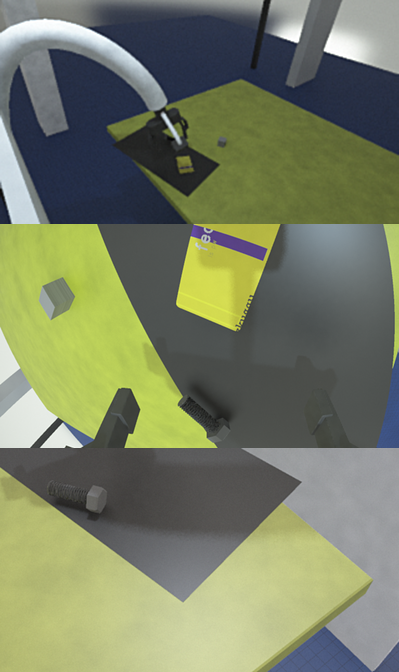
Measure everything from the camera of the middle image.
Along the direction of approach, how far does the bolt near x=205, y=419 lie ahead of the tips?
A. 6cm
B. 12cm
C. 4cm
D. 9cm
C. 4cm
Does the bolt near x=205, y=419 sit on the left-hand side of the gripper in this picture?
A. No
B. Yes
B. Yes
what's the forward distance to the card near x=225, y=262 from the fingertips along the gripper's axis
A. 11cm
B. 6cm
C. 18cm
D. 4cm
B. 6cm
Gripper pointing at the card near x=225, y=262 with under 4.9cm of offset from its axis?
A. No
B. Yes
A. No
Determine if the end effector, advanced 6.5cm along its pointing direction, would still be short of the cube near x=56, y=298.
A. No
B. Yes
B. Yes
